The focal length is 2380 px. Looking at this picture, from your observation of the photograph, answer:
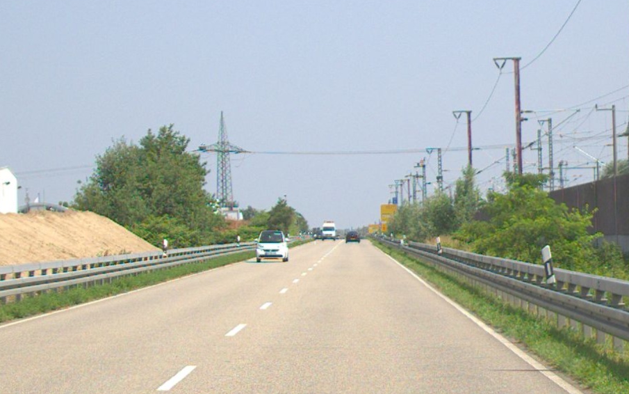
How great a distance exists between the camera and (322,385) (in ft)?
75.3

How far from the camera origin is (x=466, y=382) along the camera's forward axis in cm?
2372

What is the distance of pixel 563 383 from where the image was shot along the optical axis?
77.1ft

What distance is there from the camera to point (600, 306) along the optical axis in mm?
30695

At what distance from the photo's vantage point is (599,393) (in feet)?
71.7

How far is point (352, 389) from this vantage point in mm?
22508

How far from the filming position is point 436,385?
23.1 meters

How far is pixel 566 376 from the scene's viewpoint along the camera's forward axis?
24.6 metres

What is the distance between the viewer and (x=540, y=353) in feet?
94.1
